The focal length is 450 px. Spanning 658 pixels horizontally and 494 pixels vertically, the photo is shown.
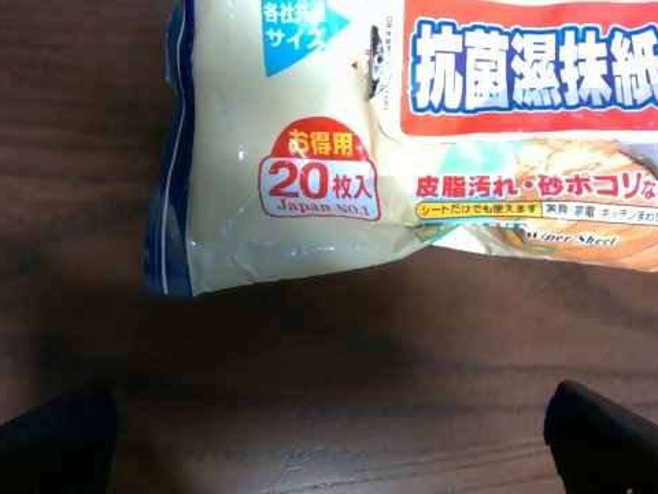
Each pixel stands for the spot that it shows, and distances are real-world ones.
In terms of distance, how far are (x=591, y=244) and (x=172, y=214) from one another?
0.125 meters

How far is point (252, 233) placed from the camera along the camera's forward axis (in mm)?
121

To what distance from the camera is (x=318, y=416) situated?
141 mm

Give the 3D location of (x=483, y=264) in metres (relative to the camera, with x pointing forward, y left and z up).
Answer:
(0.164, -0.057, -0.006)

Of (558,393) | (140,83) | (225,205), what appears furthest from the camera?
(140,83)

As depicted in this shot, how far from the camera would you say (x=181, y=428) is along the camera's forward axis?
0.432 ft

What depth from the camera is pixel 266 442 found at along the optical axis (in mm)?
136

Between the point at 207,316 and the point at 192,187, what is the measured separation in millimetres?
44

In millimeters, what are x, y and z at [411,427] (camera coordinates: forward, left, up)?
(147, -28, -60)

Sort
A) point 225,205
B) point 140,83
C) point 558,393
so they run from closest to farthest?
point 558,393 → point 225,205 → point 140,83

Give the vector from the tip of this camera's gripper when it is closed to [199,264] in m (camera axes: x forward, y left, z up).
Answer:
(0.019, 0.032, 0.030)

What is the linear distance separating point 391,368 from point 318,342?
26 millimetres

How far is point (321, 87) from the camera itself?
0.423ft

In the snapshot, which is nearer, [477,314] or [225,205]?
[225,205]

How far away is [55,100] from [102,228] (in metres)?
0.045

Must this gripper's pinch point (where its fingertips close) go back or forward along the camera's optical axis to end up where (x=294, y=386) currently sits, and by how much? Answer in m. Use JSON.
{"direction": "forward", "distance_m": 0.046}

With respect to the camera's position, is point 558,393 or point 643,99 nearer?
point 558,393

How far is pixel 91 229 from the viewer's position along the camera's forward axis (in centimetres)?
13.6

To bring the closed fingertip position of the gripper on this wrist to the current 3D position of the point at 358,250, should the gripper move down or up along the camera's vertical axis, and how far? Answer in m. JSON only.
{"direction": "up", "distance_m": 0.033}

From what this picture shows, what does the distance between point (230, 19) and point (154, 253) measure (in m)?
0.069

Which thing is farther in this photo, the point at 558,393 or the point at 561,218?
the point at 561,218

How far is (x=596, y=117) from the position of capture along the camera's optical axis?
0.428 ft

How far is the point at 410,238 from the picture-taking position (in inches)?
5.24

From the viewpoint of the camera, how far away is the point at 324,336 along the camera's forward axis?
0.146 meters

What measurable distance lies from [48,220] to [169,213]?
1.93 inches

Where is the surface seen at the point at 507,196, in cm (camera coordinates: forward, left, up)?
(13.0, -5.2, 1.5)

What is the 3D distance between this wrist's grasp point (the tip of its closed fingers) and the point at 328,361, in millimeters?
50
